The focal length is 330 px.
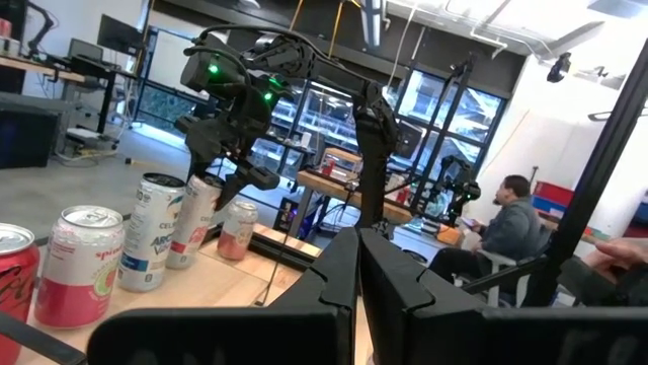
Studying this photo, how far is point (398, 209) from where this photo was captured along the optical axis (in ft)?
7.371

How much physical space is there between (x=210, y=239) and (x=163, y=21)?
16.451ft

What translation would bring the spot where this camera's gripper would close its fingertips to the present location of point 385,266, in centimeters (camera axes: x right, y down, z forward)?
(0.4, 0.0, -3.3)

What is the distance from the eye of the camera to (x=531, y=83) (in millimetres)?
4490

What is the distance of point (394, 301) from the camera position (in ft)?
0.220

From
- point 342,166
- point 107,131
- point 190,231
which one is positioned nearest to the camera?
point 190,231

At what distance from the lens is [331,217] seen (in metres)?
3.285

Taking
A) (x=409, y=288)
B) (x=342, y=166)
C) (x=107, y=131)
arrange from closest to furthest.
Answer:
(x=409, y=288) < (x=342, y=166) < (x=107, y=131)

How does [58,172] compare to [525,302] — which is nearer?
[525,302]

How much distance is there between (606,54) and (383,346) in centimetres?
543.8

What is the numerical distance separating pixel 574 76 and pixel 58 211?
5873 mm

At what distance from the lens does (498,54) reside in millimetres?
4581

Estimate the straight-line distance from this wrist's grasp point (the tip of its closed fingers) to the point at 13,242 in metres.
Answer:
0.312

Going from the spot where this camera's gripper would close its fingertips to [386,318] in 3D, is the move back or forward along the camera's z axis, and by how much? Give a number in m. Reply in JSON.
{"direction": "back", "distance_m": 0.036}

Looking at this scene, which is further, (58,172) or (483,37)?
(483,37)

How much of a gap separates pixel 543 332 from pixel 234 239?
0.722 meters

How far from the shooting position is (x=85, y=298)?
345 mm

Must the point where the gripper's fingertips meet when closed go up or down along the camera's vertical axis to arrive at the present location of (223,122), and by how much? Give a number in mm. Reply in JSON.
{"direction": "up", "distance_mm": 111}

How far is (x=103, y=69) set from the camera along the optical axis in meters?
3.382

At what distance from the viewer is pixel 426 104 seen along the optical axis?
4.599 metres

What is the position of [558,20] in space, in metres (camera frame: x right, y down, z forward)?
(2.639, -1.881, 3.696)

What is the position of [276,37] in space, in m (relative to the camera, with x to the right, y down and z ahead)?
(-0.075, -0.222, 0.487)

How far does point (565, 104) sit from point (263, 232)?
509.1 cm

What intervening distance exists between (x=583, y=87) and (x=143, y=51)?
5801mm

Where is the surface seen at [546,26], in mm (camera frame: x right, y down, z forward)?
(2651, -1921, 3918)

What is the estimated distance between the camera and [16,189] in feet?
7.451

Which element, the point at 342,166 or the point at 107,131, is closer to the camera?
the point at 342,166
